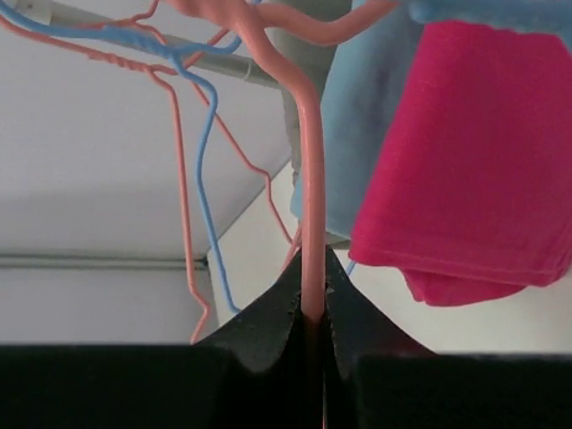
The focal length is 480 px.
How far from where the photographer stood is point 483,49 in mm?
275

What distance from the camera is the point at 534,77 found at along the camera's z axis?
299mm

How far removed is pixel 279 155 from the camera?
34.27 inches

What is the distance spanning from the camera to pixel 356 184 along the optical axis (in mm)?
344

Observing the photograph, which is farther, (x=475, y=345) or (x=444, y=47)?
(x=475, y=345)

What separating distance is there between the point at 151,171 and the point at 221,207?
0.182 m

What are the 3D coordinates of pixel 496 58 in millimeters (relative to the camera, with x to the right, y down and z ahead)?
(129, -95, 281)

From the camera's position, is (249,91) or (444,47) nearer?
(444,47)

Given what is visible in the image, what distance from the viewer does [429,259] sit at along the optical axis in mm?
325

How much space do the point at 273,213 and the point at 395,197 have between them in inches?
23.86

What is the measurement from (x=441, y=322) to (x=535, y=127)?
30.7 cm

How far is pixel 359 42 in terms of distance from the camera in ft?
1.093

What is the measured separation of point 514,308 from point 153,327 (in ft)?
2.519

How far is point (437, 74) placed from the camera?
270mm

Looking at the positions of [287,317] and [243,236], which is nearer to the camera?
[287,317]

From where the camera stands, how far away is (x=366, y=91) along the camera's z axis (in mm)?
339

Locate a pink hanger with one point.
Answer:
[311,183]

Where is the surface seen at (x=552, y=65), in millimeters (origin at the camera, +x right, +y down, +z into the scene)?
(178, -99, 303)
